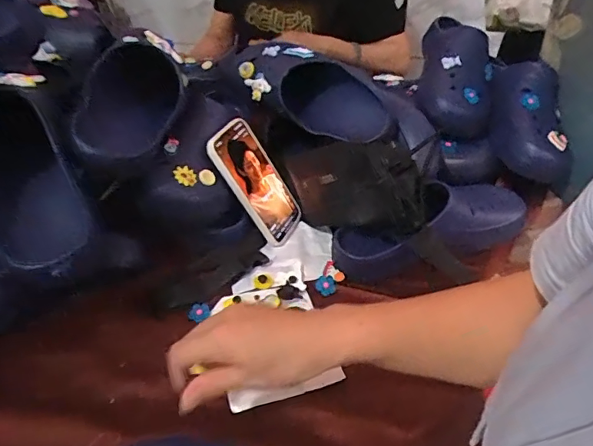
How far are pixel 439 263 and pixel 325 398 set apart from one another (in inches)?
8.89

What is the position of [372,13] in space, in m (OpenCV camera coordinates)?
(0.230, -0.637, 1.463)

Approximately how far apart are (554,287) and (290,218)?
0.401 meters

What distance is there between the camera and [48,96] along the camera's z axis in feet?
1.692

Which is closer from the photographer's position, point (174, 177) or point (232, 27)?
point (174, 177)

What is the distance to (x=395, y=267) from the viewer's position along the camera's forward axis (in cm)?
58.5

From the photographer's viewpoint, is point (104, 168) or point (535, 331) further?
point (104, 168)

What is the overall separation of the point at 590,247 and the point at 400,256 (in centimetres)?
30.4

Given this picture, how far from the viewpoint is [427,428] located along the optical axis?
441 millimetres

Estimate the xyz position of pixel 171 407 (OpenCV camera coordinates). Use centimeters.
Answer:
(-12.1, 18.0, 46.7)

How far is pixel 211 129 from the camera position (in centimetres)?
62.1

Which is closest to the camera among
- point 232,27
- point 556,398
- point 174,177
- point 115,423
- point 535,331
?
point 556,398

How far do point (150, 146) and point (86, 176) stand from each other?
0.093 meters

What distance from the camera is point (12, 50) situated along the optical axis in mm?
551

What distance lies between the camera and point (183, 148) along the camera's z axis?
597 millimetres

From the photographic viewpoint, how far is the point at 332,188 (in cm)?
61.6

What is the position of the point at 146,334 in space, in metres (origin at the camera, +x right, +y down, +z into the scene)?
(-0.168, 0.124, 0.537)

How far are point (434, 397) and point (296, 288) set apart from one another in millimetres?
199

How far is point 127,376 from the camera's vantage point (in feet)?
1.652

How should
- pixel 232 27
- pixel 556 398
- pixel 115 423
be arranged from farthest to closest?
pixel 232 27, pixel 115 423, pixel 556 398

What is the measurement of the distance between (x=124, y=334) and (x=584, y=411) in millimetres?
457

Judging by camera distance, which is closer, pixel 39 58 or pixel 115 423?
pixel 115 423

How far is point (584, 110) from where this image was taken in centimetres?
68.9
